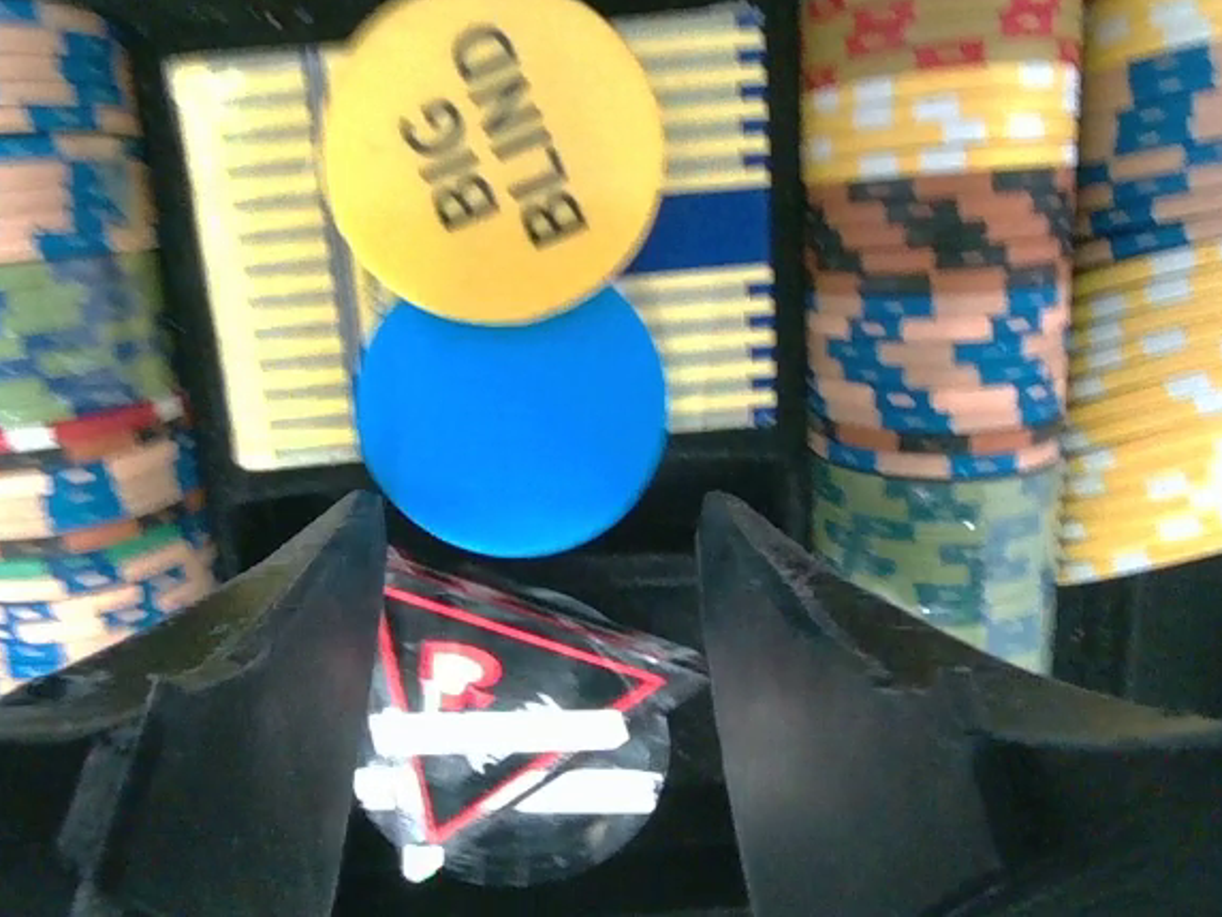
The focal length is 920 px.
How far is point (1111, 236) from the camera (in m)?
0.14
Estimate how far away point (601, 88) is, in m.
0.13
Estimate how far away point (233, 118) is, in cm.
14.0
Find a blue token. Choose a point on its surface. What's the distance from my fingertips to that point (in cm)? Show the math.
Where the fingertips would meet: pixel (542, 509), depth ~ 14.9 cm
Blue token: pixel (509, 413), depth ~ 14.7 cm
Forward = object depth - fingertip depth = 14.7 - 14.9 = -0.2 cm
Right of the fingertips ~ -0.5 cm
Down from the fingertips ~ -1.5 cm
Straight-line distance = sqrt(forward**2 + right**2 + down**2) = sqrt((-0.2)**2 + (-0.5)**2 + (-1.5)**2) = 1.6 cm
